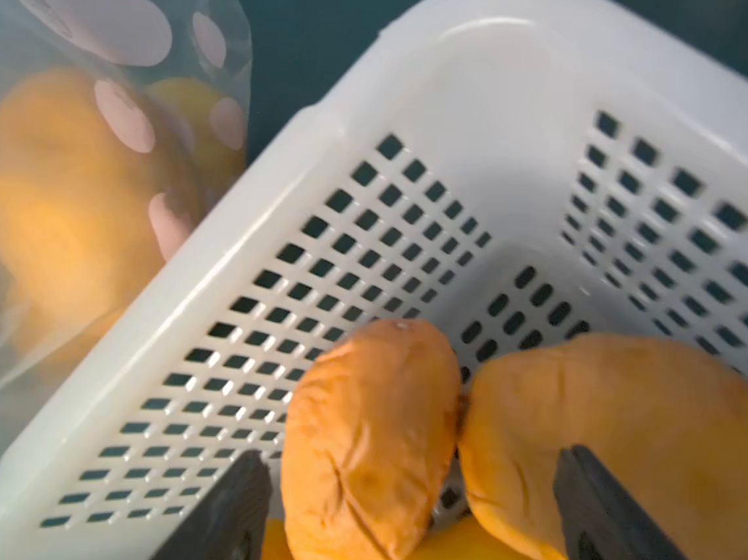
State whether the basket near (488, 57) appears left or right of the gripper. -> Right.
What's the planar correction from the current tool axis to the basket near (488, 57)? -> Move the gripper 2.1cm to the right and 7.5cm up.
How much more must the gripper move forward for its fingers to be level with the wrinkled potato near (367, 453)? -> That'd be 2.3cm.
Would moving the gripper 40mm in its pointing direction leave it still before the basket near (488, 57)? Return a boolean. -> true
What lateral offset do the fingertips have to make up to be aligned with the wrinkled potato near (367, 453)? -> Something like 1.1cm to the left.
